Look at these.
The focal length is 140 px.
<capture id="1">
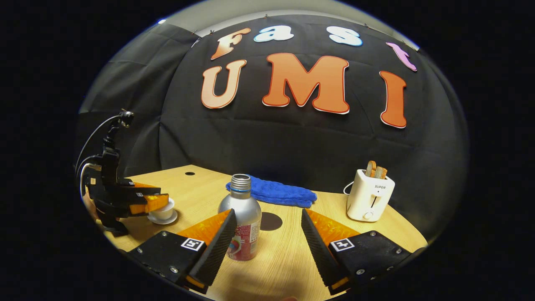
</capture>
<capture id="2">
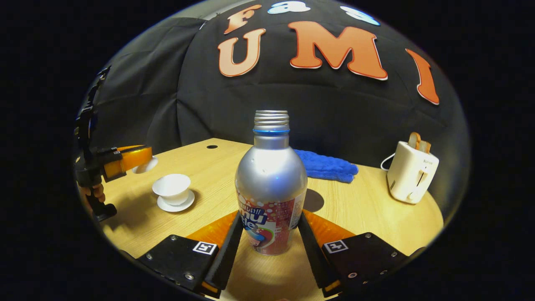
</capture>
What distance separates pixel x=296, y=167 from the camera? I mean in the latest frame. Around 0.095 m.
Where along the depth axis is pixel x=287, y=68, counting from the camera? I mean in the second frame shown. That's 0.425 m.
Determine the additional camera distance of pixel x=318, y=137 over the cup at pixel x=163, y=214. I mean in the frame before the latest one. Pixel x=318, y=137 is 0.287 m farther back.
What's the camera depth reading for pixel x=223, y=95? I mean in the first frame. I'd say 0.595 m.
